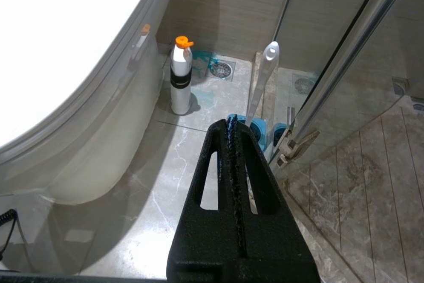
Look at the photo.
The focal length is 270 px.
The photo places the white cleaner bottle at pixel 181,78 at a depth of 700 mm.
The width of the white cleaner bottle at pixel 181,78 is 54 mm.
